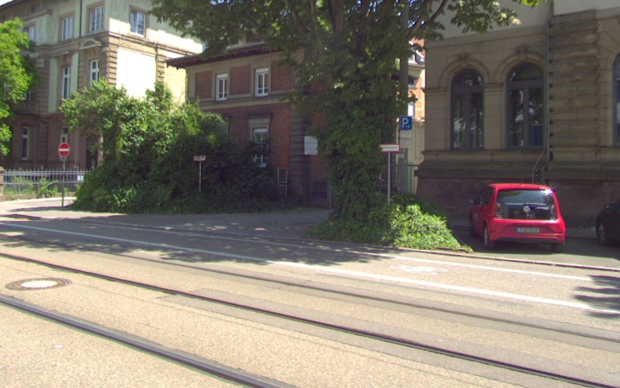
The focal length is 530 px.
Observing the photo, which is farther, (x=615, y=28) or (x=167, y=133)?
(x=167, y=133)

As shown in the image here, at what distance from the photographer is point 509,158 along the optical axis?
18.5 metres

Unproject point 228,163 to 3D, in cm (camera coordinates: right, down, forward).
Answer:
(-325, -118, 2106)

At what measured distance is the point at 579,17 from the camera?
54.2 ft

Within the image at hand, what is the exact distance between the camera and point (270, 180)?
71.5 ft

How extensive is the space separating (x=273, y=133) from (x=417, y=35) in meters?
10.8

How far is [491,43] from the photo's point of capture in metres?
18.8

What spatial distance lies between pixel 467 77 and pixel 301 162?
778 centimetres

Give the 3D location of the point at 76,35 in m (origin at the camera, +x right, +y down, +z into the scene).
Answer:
(-14.75, -9.71, 32.26)

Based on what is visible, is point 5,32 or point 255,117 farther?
point 5,32

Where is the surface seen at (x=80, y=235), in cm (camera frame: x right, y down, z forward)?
(-534, 94, 1223)

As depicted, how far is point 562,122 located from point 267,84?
41.7 ft

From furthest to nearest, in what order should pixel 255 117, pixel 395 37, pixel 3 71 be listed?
pixel 3 71, pixel 255 117, pixel 395 37

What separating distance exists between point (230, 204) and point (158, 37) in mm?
17431

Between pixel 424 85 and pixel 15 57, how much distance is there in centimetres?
2385

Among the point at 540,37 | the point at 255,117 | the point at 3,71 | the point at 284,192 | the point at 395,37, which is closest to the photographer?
the point at 395,37

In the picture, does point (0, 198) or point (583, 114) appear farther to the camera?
point (0, 198)

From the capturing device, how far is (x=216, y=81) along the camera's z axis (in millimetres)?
26578

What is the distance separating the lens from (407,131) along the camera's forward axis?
54.1ft

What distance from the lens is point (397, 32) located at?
11.8 metres

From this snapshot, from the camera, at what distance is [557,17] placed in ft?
54.9

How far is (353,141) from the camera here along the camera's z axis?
1391 cm

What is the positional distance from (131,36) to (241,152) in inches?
582
